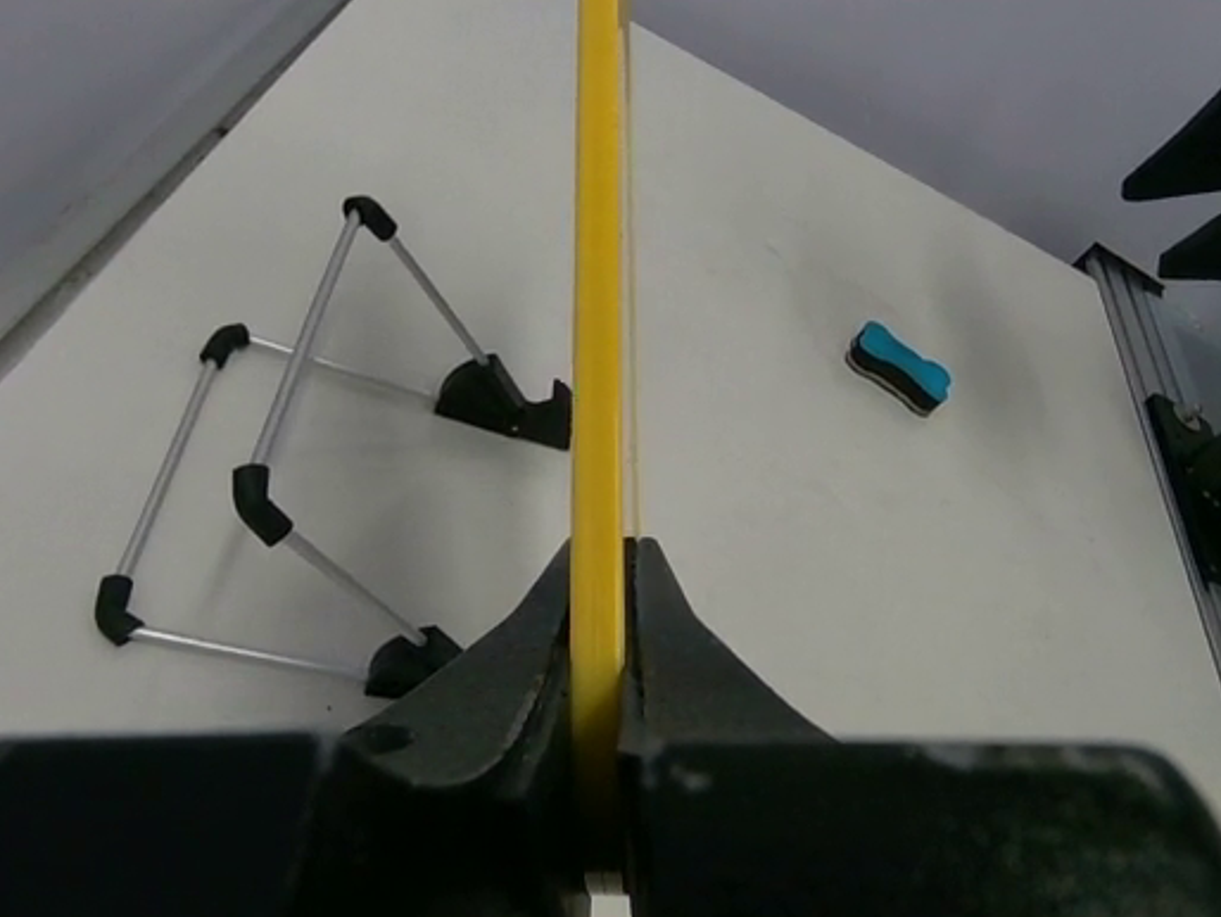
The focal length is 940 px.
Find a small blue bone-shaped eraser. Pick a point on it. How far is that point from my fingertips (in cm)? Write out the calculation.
Where the fingertips would meet: at (619, 558), depth ≈ 14.9 cm
Small blue bone-shaped eraser: at (880, 357), depth ≈ 62.7 cm
Forward = object depth − fingertip depth = 62.7 − 14.9 = 47.8 cm
Right of the fingertips ≈ 15.9 cm
Down from the fingertips ≈ -7.9 cm
Straight-line distance = √(forward² + right² + down²) = √(47.8² + 15.9² + (-7.9)²) = 51.0 cm
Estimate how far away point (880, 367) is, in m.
0.629
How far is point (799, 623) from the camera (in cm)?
47.9
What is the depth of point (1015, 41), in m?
0.818
